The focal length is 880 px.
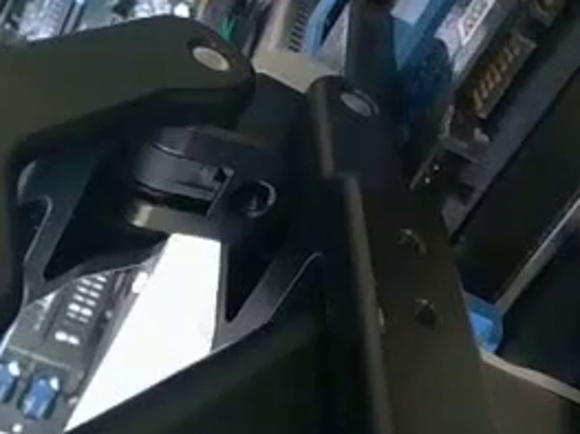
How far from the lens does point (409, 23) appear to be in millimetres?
140

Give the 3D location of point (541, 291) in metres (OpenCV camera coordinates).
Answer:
(0.033, 0.010, 0.113)

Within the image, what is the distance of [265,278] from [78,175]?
24 mm

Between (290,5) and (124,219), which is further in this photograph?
(290,5)

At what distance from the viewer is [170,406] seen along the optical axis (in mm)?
72

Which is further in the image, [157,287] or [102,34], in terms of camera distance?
[157,287]

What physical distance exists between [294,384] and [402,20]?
0.083 m

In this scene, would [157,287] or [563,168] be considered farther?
[157,287]

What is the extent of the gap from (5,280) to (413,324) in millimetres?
34

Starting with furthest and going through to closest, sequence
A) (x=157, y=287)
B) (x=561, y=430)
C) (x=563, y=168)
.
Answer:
(x=157, y=287) → (x=563, y=168) → (x=561, y=430)

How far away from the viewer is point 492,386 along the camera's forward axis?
0.087 metres

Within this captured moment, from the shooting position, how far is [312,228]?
3.74 inches

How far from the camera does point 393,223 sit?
9.1 cm

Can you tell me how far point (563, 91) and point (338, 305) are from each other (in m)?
0.042

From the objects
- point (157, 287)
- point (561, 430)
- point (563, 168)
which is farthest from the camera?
point (157, 287)

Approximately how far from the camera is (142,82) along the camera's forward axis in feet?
0.314

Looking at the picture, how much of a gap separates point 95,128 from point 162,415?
0.105 feet

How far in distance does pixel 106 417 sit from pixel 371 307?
0.024 metres

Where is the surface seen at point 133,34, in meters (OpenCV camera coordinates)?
(-0.018, -0.021, 0.102)

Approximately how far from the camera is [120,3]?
0.439 metres

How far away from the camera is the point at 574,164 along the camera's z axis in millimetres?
105

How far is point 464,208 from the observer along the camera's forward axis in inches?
4.52

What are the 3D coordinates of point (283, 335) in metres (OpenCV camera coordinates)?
(0.000, 0.011, 0.082)
